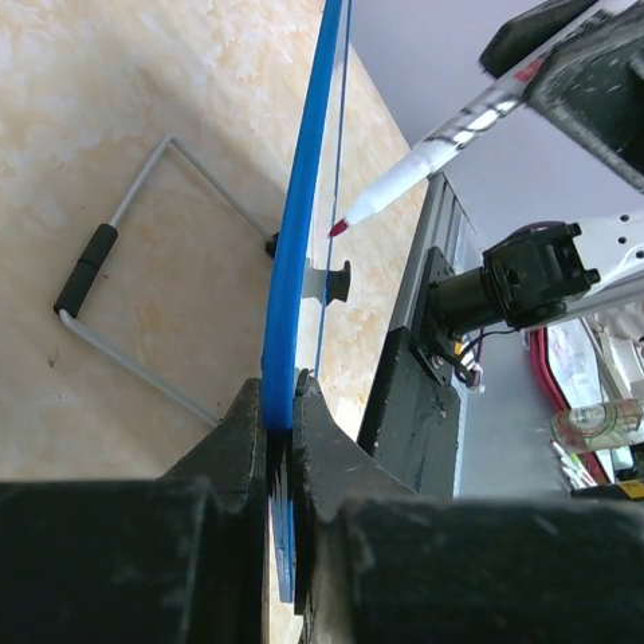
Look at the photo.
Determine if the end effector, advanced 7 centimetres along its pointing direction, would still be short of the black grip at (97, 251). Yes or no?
Yes.

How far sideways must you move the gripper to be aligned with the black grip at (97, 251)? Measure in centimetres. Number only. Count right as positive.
-9

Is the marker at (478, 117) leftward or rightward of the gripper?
right

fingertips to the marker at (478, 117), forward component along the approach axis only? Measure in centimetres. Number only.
6

